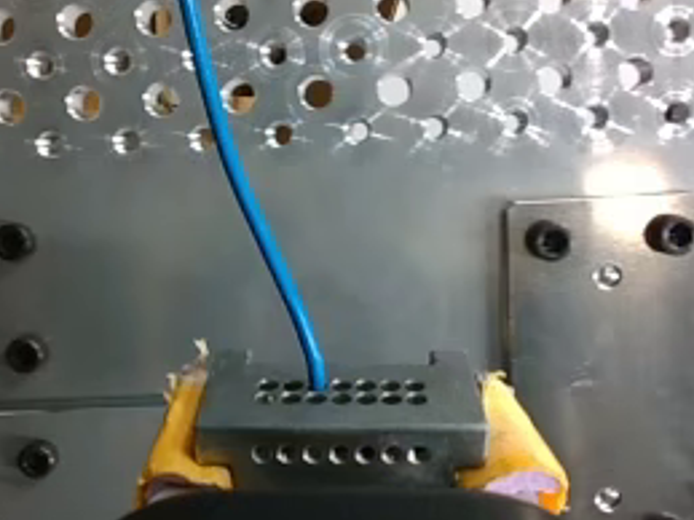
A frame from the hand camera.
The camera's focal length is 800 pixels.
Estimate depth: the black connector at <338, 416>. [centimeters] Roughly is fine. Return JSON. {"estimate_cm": 11}
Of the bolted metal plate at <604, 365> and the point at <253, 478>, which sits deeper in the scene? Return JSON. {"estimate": "bolted metal plate at <604, 365>"}
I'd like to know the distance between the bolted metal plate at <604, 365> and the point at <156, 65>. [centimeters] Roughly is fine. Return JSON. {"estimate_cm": 14}
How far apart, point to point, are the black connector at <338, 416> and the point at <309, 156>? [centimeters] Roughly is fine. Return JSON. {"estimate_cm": 11}
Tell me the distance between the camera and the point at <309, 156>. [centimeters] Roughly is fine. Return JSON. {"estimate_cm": 21}
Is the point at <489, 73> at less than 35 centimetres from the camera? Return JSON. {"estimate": true}
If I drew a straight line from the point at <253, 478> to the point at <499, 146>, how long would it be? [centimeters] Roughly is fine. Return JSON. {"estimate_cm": 13}
